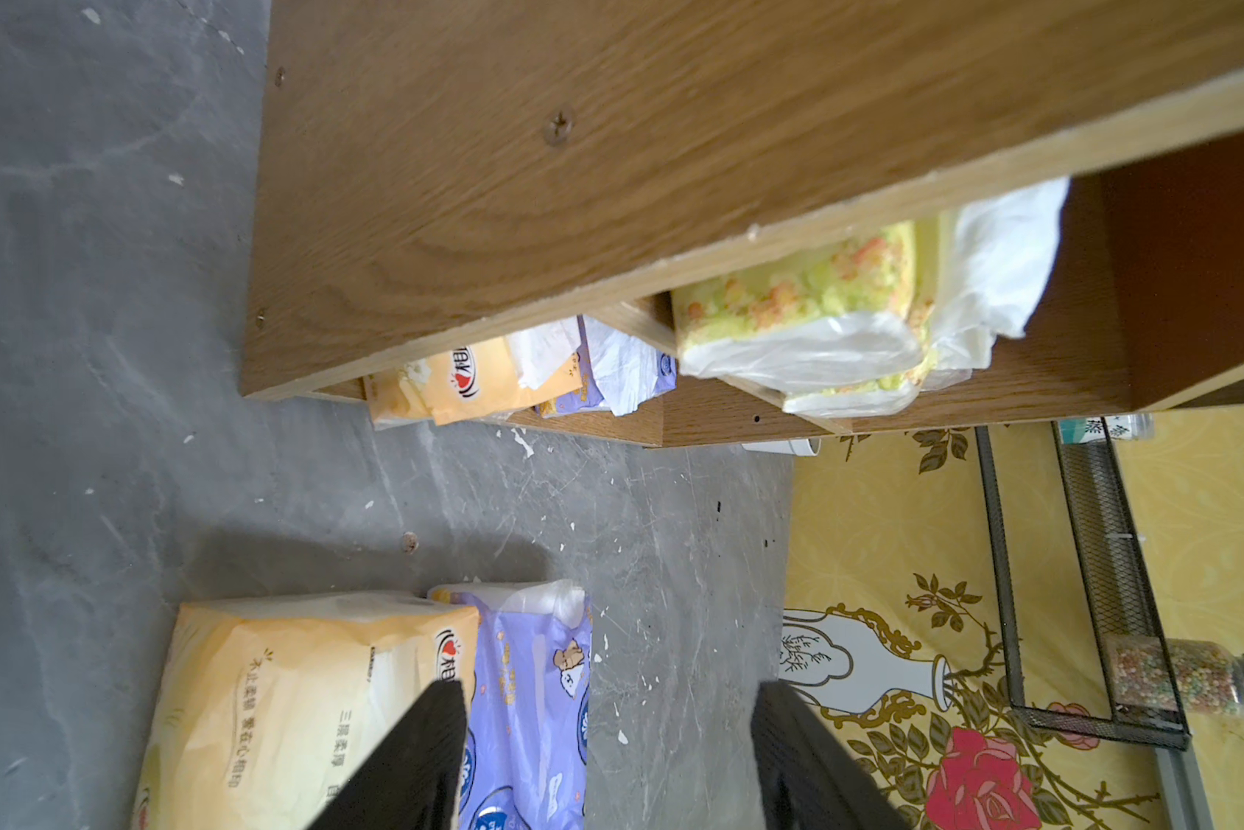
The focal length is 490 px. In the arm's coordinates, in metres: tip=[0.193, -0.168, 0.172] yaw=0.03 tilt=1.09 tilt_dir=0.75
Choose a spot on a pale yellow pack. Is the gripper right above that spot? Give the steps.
Pale yellow pack: at (290, 679)
Where the gripper would land: (302, 629)
Gap right in the image: about -0.003 m
Gap up in the image: about -0.014 m
Image right, in the arm's axes = (cos(yaw), sin(yaw)) = (cos(0.03), sin(0.03)) = (1.000, 0.030)
Image up, in the arm's axes = (-sin(yaw), cos(yaw)) = (-0.030, 1.000)
Move = gap right * image right + gap up * image up = -0.003 * (1.000, 0.030) + (-0.014) * (-0.030, 1.000) = (-0.003, -0.014) m
Goal = tip + move = (0.193, -0.168) + (-0.003, -0.014) = (0.190, -0.182) m
Distance to move = sqrt((-0.003)^2 + (-0.014)^2) = 0.014 m
Lined up (within 0.02 m)? 0.014 < 0.02, so yes
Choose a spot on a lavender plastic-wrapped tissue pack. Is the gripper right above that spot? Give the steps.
Lavender plastic-wrapped tissue pack: at (526, 741)
Where the gripper would land: (302, 629)
Gap right in the image: about 0.104 m
Gap up in the image: about -0.066 m
Image right, in the arm's axes = (cos(yaw), sin(yaw)) = (cos(0.03), sin(0.03)) = (1.000, 0.030)
Image up, in the arm's axes = (-sin(yaw), cos(yaw)) = (-0.030, 1.000)
Move = gap right * image right + gap up * image up = 0.104 * (1.000, 0.030) + (-0.066) * (-0.030, 1.000) = (0.106, -0.063) m
Goal = tip + move = (0.193, -0.168) + (0.106, -0.063) = (0.299, -0.231) m
Distance to move = sqrt(0.106^2 + (-0.063)^2) = 0.123 m
Lined up (within 0.02 m)? 0.123 >= 0.02, so no
